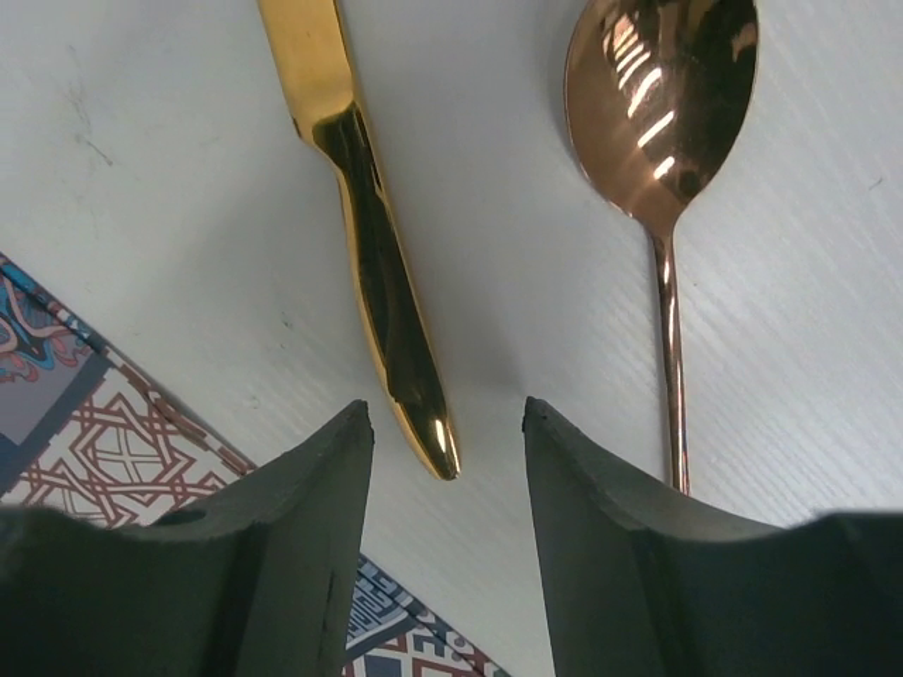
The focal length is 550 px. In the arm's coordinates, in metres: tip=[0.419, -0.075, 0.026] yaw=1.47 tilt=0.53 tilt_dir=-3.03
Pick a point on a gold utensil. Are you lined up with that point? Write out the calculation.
Gold utensil: at (659, 74)
Spot straight below the gripper: (452, 394)
Error right in the image ≈ 0.044 m
Error up in the image ≈ 0.081 m
Image right, in the arm's axes = (cos(yaw), sin(yaw)) = (cos(1.47), sin(1.47)) = (0.101, 0.995)
Image up, in the arm's axes = (-sin(yaw), cos(yaw)) = (-0.995, 0.101)
Move = error right × image right + error up × image up = 0.044 × (0.101, 0.995) + 0.081 × (-0.995, 0.101) = (-0.076, 0.052) m
Goal = tip + move = (0.419, -0.075) + (-0.076, 0.052) = (0.343, -0.023) m
Length of the move = √((-0.076)² + 0.052²) = 0.092 m
Lined up (within 0.02 m)? 0.092 ≥ 0.02, so no
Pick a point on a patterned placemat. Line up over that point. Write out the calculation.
Patterned placemat: at (99, 444)
Spot straight below the gripper: (452, 394)
Error right in the image ≈ -0.117 m
Error up in the image ≈ -0.025 m
Image right, in the arm's axes = (cos(yaw), sin(yaw)) = (cos(1.47), sin(1.47)) = (0.101, 0.995)
Image up, in the arm's axes = (-sin(yaw), cos(yaw)) = (-0.995, 0.101)
Move = error right × image right + error up × image up = -0.117 × (0.101, 0.995) + (-0.025) × (-0.995, 0.101) = (0.013, -0.119) m
Goal = tip + move = (0.419, -0.075) + (0.013, -0.119) = (0.432, -0.194) m
Length of the move = √(0.013² + (-0.119)²) = 0.120 m
Lined up already (within 0.02 m)? 0.120 ≥ 0.02, so no
